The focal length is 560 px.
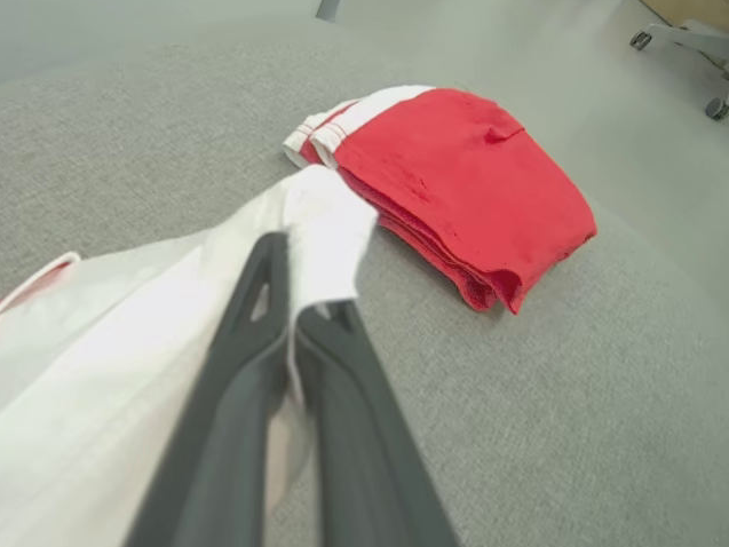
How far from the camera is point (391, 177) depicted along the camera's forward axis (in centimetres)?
29.9

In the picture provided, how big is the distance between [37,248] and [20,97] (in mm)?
101

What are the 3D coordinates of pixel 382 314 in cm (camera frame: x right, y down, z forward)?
(0.8, 1.9, 27.1)

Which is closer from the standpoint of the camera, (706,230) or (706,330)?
(706,330)

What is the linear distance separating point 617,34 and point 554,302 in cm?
216.0

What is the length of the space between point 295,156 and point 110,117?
0.336 ft

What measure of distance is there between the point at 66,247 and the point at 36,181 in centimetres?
4.2

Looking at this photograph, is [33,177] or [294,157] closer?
[33,177]

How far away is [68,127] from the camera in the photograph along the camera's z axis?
0.258 meters

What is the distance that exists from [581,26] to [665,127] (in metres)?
0.588

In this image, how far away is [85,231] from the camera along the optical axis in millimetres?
227

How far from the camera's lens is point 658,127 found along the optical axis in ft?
5.500

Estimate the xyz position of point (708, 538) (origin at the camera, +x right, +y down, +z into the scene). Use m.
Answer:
(0.163, 0.126, 0.303)

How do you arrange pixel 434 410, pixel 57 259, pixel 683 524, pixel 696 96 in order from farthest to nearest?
pixel 696 96
pixel 683 524
pixel 434 410
pixel 57 259

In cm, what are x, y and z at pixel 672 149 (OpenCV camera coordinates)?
(82.0, -33.8, 161.2)

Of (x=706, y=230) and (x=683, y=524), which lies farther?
(x=706, y=230)

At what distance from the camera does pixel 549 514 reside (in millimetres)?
255

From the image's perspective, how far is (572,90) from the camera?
1629mm

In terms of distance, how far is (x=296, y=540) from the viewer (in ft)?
0.677

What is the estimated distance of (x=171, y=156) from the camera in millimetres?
273

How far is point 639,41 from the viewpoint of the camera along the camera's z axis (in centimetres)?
204.0

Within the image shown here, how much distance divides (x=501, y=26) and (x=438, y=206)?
1.684m

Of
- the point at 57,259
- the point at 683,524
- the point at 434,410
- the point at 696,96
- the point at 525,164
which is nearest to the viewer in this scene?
the point at 57,259
